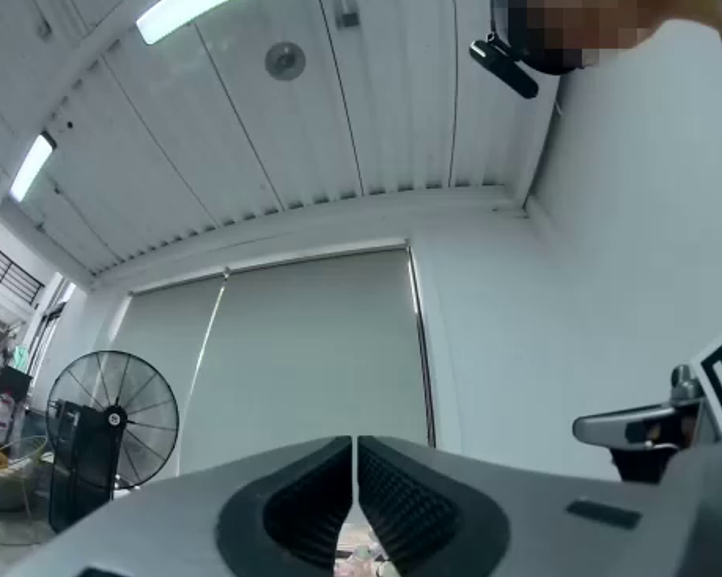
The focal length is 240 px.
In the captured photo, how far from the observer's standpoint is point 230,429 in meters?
1.317

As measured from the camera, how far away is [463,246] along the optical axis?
5.522ft

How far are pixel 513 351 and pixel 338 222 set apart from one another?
1.575 metres

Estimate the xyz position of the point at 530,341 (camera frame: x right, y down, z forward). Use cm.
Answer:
(99.0, 28.8, 119.1)

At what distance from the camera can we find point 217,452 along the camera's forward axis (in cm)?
122.8

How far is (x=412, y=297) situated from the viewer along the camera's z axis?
173.8 centimetres

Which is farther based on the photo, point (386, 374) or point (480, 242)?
point (480, 242)

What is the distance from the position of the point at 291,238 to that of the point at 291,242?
0.043 meters

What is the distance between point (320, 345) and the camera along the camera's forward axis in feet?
5.301

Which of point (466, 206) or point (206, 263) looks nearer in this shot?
point (466, 206)

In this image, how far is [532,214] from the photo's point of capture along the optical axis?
173.4 centimetres

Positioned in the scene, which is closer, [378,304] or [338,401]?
[338,401]

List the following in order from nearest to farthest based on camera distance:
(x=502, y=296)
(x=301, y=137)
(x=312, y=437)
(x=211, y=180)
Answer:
1. (x=312, y=437)
2. (x=502, y=296)
3. (x=301, y=137)
4. (x=211, y=180)

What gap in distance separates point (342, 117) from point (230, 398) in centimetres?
213.1

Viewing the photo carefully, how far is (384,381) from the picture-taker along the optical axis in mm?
1409

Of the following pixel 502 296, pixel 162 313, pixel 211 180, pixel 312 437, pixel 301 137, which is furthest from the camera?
pixel 162 313

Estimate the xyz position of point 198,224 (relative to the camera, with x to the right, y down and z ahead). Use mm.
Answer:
(-1641, -699, 2117)

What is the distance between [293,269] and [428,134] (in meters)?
1.544

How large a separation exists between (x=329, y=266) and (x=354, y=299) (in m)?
0.426

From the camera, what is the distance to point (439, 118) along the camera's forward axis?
4.810 feet

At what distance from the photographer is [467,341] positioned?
125.2 cm

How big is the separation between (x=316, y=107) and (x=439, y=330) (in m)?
1.640

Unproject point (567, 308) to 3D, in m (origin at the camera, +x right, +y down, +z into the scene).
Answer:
(1.337, 0.098, 1.266)
